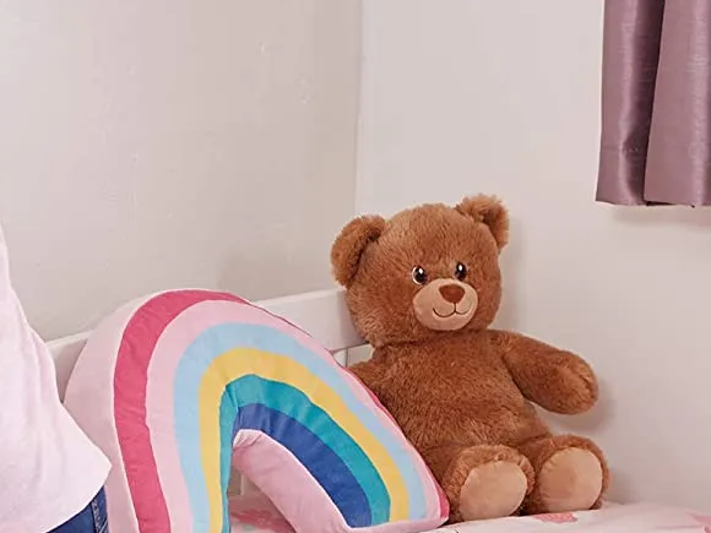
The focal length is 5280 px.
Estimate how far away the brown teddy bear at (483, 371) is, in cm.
492.9
